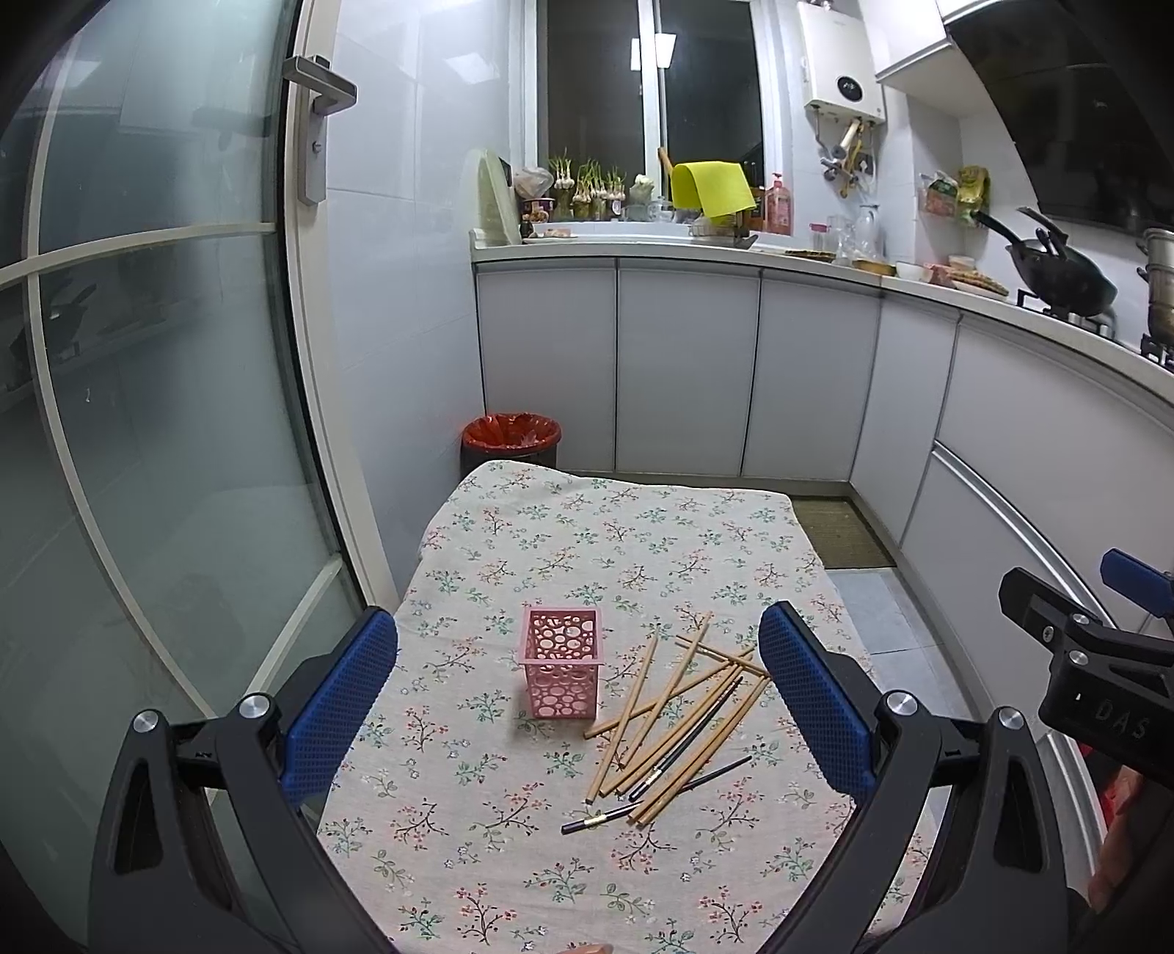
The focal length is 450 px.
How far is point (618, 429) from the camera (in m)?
1.334
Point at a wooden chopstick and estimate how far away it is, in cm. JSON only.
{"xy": [637, 684], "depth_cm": 46.2}
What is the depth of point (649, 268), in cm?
110.3
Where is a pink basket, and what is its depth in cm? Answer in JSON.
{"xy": [560, 660], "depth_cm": 38.4}
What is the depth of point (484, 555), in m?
0.668
